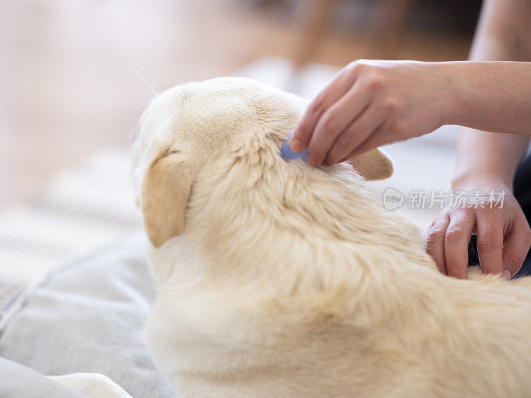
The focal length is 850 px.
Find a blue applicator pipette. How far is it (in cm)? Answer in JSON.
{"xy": [290, 152], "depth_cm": 86.9}
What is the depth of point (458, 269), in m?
0.917
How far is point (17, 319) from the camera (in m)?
1.184
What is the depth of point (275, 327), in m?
0.820
